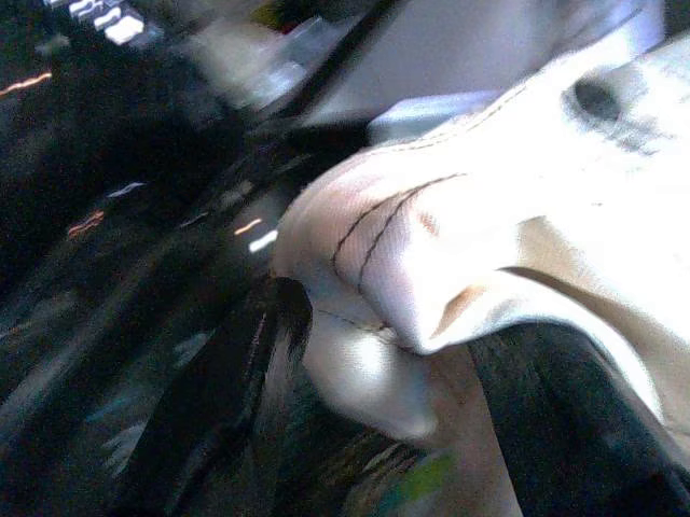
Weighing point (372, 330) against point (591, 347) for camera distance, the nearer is point (591, 347).
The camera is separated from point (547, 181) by 8.5 centimeters.
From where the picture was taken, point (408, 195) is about 7.5 centimeters away.
